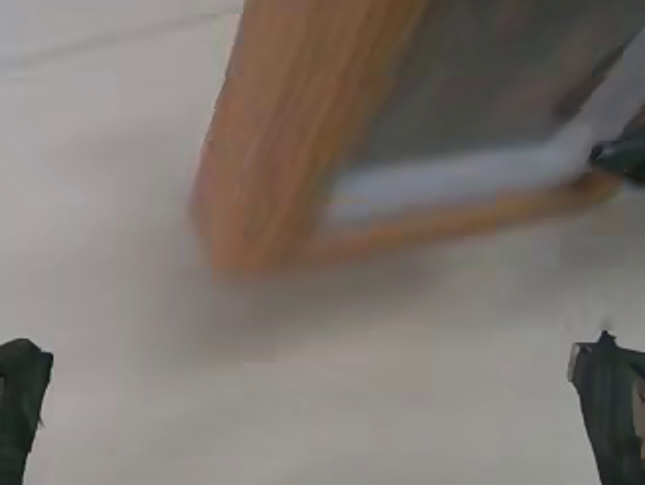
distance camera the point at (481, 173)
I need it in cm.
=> approximately 19.6 centimetres
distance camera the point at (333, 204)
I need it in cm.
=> approximately 16.9 centimetres
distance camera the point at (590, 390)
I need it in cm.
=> approximately 9.8 centimetres
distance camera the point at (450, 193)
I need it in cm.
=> approximately 19.3 centimetres
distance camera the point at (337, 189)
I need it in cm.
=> approximately 16.6 centimetres
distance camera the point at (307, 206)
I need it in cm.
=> approximately 16.0 centimetres
